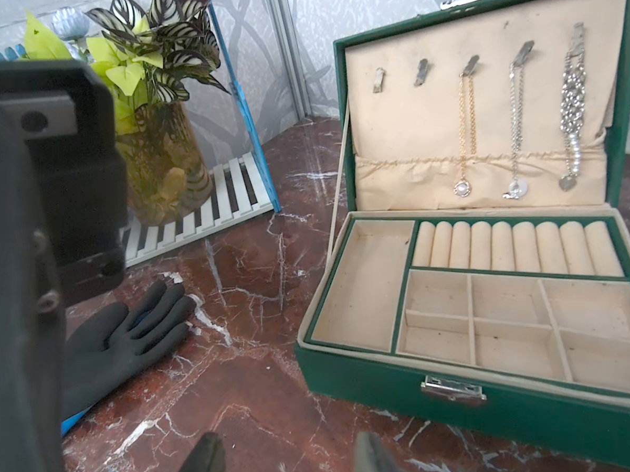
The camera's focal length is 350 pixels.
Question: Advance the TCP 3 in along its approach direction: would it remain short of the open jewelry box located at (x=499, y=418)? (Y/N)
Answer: Y

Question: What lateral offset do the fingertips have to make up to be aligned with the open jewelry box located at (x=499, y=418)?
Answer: I'd say 5.4 in right.

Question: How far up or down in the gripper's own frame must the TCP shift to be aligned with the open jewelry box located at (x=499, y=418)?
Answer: You'd move 4.4 in down.

